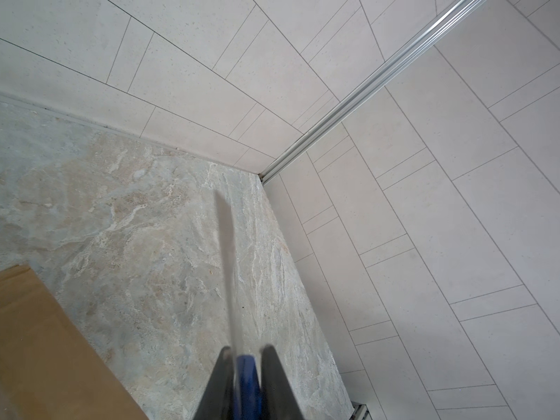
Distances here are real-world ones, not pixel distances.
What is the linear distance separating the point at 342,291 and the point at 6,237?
2.432 feet

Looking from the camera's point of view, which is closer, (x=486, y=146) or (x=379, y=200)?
(x=486, y=146)

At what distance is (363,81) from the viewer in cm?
69.8

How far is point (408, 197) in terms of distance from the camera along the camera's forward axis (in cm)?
65.7

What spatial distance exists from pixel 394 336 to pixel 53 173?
32.05 inches

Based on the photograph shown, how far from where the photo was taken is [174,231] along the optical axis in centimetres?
44.7

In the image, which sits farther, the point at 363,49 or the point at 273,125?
the point at 273,125

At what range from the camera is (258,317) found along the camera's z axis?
515mm

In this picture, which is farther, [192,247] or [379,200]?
[379,200]

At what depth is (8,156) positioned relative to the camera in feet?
0.943

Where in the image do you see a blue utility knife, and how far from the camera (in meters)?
[248, 382], 0.074 meters

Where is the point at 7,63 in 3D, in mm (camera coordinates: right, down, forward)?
(-412, -209, 312)

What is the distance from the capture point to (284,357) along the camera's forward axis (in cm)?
51.8

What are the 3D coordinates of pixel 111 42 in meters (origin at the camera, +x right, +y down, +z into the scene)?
(-0.275, -0.255, 0.361)

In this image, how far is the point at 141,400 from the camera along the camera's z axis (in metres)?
0.276

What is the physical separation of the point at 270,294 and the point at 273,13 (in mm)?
547

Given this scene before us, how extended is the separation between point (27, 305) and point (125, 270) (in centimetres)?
22.1

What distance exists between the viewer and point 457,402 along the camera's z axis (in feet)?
1.885

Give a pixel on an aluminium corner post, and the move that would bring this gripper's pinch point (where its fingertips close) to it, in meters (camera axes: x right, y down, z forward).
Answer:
(358, 91), offset (0.226, -0.363, 0.625)
